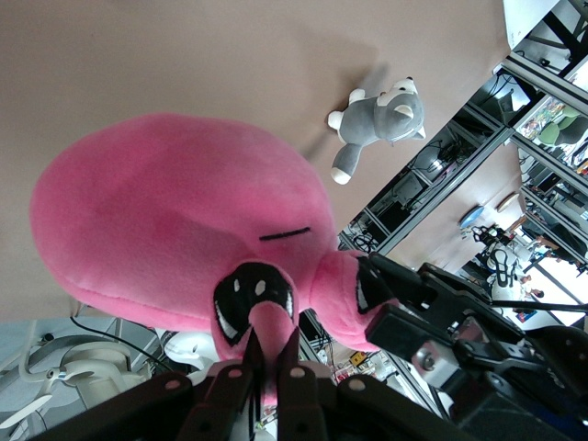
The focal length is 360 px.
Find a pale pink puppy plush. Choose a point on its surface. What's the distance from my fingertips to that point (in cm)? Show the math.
Where the fingertips would meet: pixel (274, 359), depth ≈ 16.4 cm
Pale pink puppy plush: pixel (175, 222), depth ≈ 18.6 cm
Ahead = object depth − fingertip depth = 18.6 − 16.4 = 2.2 cm
Right of the fingertips ≈ -5.3 cm
Down from the fingertips ≈ -6.3 cm
Straight-line distance = √(ahead² + right² + down²) = √(2.2² + (-5.3)² + (-6.3)²) = 8.5 cm
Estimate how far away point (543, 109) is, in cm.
158.6
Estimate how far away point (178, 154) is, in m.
0.193
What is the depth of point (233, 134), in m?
0.207
